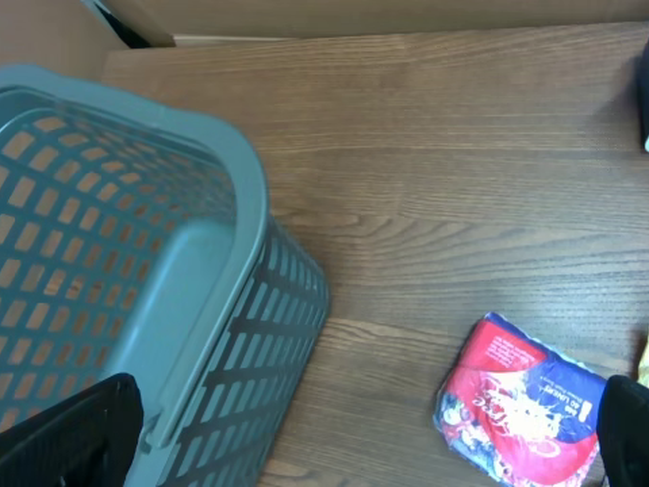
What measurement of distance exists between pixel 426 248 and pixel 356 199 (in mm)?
106

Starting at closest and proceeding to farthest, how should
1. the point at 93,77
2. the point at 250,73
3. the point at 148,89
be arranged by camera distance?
1. the point at 250,73
2. the point at 148,89
3. the point at 93,77

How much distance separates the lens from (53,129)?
0.39 m

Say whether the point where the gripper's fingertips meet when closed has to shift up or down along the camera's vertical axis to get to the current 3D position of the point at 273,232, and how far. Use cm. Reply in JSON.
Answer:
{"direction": "up", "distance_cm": 4.2}

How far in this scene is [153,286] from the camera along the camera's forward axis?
1.834ft

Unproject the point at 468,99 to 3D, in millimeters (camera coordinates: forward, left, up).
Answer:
(518, -174, 174)

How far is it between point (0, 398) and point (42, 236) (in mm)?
167

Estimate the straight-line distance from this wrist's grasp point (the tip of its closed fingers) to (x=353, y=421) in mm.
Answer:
406

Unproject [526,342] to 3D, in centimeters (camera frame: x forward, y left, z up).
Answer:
(38.0, -18.2, -9.0)

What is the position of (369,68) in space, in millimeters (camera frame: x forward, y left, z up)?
(577, -61, 231)

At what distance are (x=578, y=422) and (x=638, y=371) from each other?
0.09 meters

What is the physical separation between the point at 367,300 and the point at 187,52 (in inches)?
19.18

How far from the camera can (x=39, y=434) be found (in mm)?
70

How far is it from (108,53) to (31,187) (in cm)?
50.5

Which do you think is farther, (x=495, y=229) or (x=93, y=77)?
(x=93, y=77)

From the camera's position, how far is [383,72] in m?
0.57

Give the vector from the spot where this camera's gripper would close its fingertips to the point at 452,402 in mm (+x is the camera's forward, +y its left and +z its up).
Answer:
(292, -108, -110)

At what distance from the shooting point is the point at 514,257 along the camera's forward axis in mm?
453

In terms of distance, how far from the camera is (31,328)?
0.46 meters

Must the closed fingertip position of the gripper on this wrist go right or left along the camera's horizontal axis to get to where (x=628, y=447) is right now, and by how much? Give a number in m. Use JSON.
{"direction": "right", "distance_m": 0.048}

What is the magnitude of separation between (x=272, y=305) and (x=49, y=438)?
0.26 m

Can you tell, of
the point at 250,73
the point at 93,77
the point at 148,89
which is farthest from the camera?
the point at 93,77

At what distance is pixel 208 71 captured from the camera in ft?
2.20

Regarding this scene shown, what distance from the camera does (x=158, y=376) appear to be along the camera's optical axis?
53.4 centimetres

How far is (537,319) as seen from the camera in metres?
0.43

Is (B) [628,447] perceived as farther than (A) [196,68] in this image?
No

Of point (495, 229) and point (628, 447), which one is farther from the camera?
point (495, 229)
